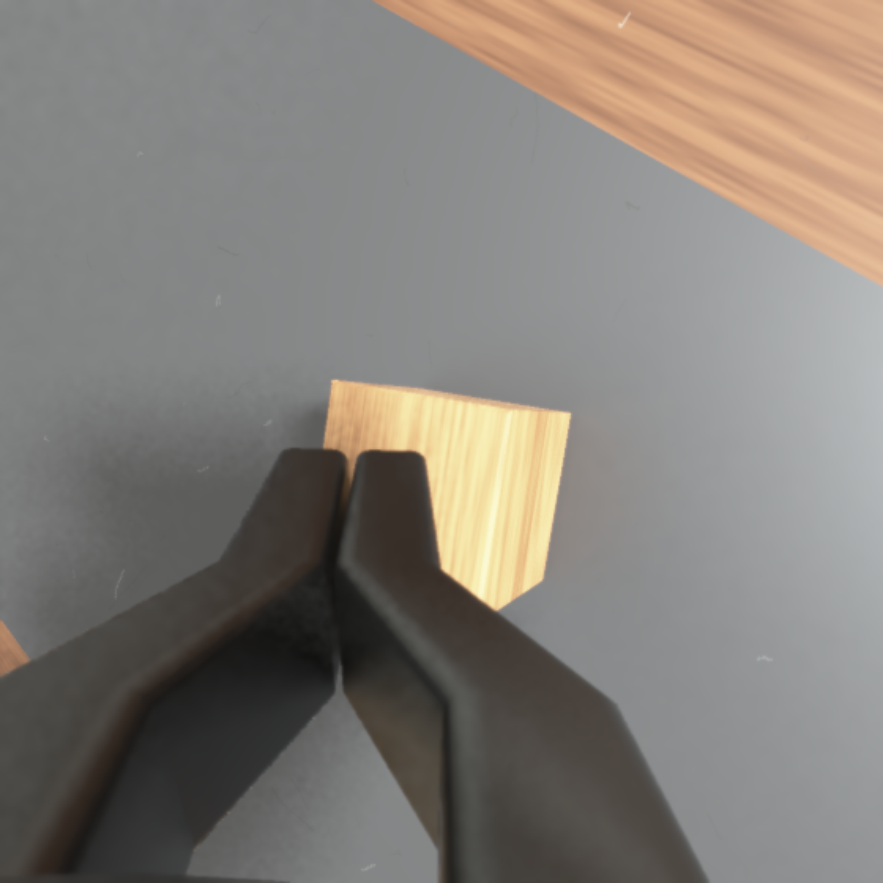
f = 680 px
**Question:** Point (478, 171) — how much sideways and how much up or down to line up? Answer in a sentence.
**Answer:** That's 0.018 metres right and 0.029 metres up.

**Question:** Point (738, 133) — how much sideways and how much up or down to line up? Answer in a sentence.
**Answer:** That's 0.062 metres right and 0.038 metres up.

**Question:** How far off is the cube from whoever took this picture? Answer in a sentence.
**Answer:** It's 0.104 metres away.

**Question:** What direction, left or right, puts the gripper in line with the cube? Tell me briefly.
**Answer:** Confirmed: right.

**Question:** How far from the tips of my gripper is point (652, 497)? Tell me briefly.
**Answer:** 0.062 metres from the fingertips.

